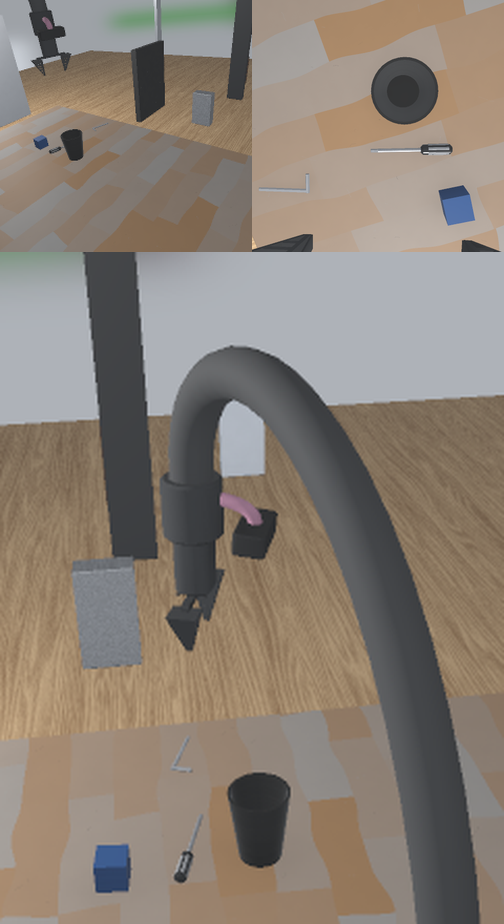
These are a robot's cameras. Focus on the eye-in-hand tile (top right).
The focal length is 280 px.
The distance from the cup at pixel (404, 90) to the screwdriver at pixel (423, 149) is 83 mm.
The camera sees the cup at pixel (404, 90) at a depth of 372 mm.
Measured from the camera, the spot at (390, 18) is 366 mm away.
